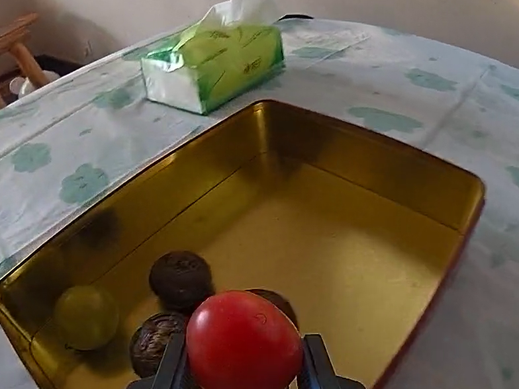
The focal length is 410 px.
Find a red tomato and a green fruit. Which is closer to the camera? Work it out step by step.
Red tomato: at (243, 350), depth ≈ 9.9 cm
Green fruit: at (87, 317), depth ≈ 19.7 cm
Depths: 9.9 < 19.7
Closer: red tomato
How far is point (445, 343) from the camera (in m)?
0.19
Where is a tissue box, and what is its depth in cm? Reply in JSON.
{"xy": [214, 67], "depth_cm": 36.1}
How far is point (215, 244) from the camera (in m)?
0.26
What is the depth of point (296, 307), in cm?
22.0
